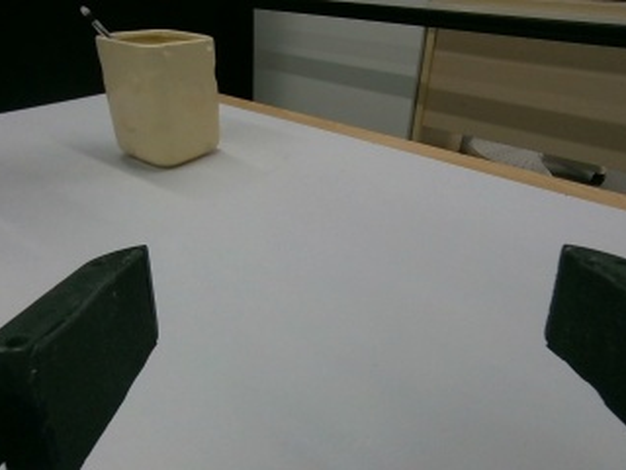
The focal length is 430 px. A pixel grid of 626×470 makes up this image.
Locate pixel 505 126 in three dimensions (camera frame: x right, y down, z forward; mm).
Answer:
(635, -358, 1393)

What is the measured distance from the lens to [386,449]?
16.9 centimetres

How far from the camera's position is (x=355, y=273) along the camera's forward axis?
271 millimetres

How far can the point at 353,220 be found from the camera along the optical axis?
0.329 meters

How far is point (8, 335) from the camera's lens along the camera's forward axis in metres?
0.060

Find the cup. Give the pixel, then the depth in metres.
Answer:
(161, 94), 0.360 metres

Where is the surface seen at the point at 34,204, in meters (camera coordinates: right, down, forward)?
(-0.218, -0.024, 0.332)

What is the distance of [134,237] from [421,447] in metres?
0.226

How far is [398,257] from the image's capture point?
11.32 inches

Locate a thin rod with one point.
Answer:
(94, 22)

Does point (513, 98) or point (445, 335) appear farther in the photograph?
point (513, 98)

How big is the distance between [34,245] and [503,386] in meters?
0.296

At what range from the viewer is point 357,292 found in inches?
9.97

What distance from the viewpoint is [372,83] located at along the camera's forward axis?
1538 mm

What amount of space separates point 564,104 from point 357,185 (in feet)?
3.901

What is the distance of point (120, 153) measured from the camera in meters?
0.428

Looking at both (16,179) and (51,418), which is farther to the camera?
(16,179)

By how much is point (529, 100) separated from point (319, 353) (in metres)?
1.378

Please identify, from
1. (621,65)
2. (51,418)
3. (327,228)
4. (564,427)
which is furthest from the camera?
(621,65)
